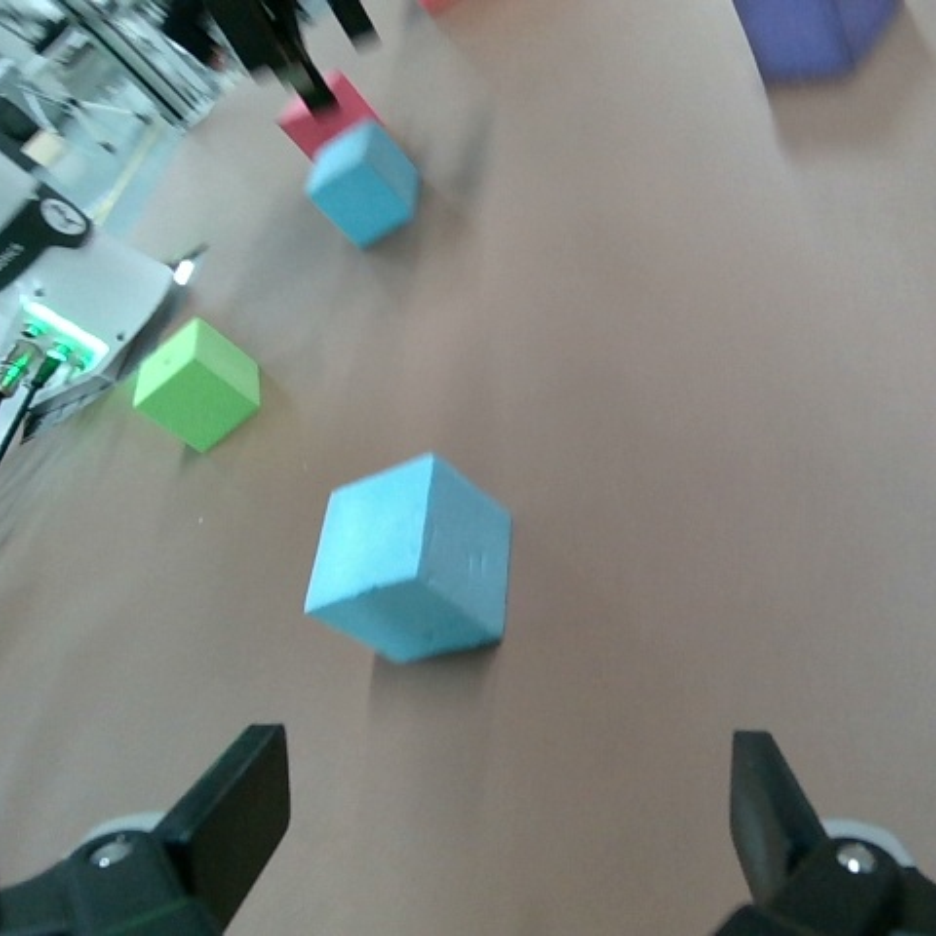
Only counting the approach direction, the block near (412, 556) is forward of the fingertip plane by 12.7 centimeters.
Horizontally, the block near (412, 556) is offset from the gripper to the left.
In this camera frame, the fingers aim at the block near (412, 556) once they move up.
